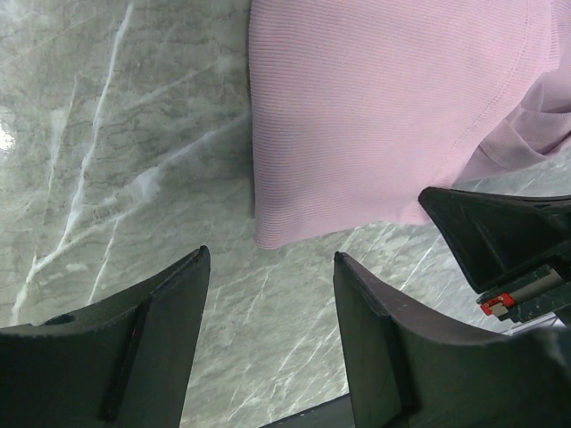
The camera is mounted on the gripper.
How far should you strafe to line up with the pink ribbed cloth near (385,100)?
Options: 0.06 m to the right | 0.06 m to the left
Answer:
0.06 m to the right
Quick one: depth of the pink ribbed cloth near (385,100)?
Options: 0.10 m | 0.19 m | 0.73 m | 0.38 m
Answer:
0.19 m
